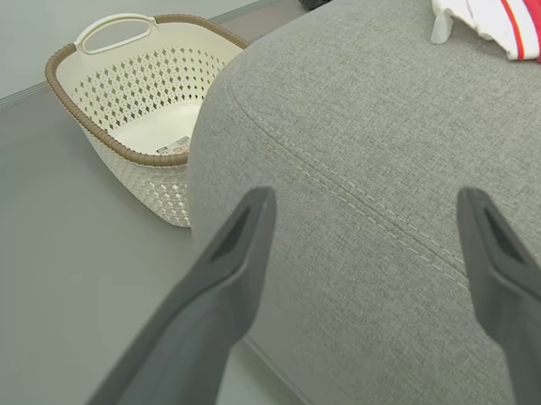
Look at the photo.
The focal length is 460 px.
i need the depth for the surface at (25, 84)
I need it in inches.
The estimated depth of the surface at (25, 84) from the camera is 28.8 inches.

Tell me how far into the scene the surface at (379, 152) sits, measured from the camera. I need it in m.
The distance from the camera to the surface at (379, 152) is 0.226 metres.

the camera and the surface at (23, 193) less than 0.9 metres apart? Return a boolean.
true

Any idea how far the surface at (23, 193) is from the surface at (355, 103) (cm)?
Taking depth into account, the surface at (23, 193) and the surface at (355, 103) are 53.3 centimetres apart.

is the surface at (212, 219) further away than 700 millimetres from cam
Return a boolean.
false

